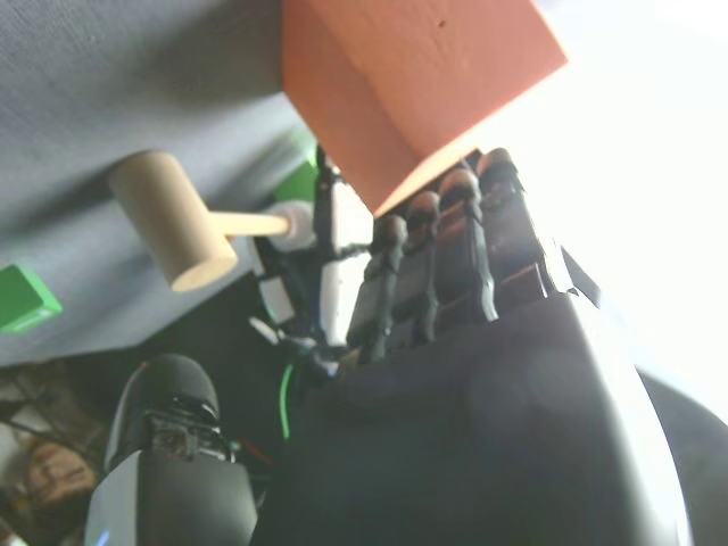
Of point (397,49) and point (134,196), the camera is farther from point (134,196).
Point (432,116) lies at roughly 166 mm from the camera.
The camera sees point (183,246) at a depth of 199 mm.
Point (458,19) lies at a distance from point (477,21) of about 9 mm.
